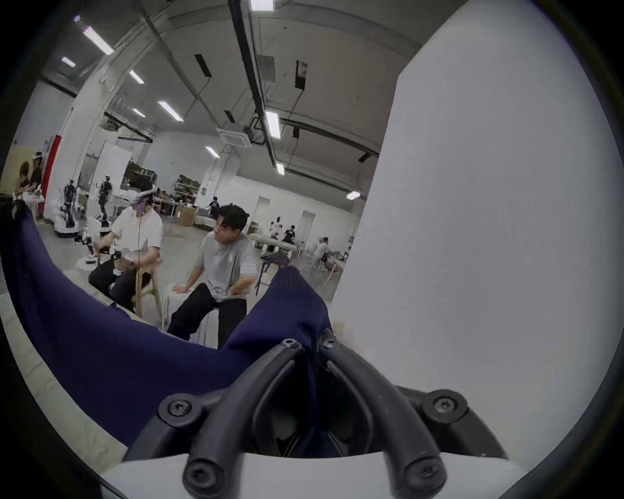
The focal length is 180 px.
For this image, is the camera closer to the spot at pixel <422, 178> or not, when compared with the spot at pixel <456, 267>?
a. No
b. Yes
a

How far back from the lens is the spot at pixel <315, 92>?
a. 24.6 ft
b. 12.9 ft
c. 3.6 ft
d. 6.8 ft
b

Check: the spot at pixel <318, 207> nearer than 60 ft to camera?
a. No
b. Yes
b

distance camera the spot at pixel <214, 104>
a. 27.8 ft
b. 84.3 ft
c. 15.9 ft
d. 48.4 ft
c

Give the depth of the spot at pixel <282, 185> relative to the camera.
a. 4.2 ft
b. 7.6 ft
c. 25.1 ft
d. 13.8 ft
c

